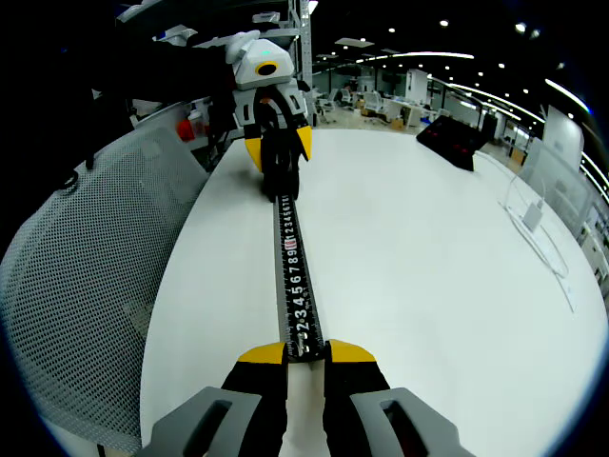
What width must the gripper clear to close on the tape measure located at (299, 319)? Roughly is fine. about 3cm
